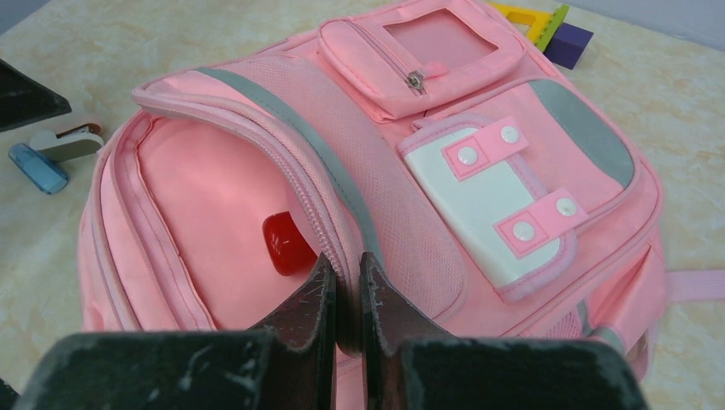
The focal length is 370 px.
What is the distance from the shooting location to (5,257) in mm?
362

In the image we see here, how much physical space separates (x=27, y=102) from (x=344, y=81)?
0.27 m

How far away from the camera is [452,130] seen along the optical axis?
244 millimetres

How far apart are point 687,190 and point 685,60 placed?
196 millimetres

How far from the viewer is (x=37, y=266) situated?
357mm

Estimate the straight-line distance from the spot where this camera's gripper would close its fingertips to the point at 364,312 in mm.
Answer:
59

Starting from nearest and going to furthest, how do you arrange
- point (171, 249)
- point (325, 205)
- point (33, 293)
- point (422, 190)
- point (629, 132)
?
point (325, 205) < point (171, 249) < point (422, 190) < point (33, 293) < point (629, 132)

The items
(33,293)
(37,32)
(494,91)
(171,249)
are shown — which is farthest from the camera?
(37,32)

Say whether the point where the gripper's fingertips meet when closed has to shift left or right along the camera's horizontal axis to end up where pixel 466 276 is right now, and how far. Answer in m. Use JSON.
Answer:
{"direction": "right", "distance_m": 0.064}

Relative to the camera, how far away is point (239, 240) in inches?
8.74

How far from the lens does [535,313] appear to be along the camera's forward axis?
0.716ft

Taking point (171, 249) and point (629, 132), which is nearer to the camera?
point (171, 249)

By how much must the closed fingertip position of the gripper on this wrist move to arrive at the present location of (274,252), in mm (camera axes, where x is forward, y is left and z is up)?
(46, 43, -3)

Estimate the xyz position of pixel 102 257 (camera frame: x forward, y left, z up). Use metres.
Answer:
(0.210, 0.150, -0.029)

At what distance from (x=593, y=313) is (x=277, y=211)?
0.23 metres

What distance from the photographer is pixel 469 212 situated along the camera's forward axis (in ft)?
0.75

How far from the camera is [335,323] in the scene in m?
0.08

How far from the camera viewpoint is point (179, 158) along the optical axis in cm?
24.1

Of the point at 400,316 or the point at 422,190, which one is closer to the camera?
the point at 400,316

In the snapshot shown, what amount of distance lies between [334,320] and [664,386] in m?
0.35

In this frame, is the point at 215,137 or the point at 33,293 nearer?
the point at 215,137

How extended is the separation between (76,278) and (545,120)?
43.9 cm

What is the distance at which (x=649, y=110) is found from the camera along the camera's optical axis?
0.42m

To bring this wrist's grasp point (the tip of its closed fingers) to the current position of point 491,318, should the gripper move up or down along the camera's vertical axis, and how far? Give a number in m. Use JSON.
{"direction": "down", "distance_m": 0.043}

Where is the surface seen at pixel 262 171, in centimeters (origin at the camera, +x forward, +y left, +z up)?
(24.0, 6.5, 2.4)

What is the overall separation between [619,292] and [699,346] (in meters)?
0.12

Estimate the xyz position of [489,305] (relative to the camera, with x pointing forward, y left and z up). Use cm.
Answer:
(21.3, -7.3, -5.6)
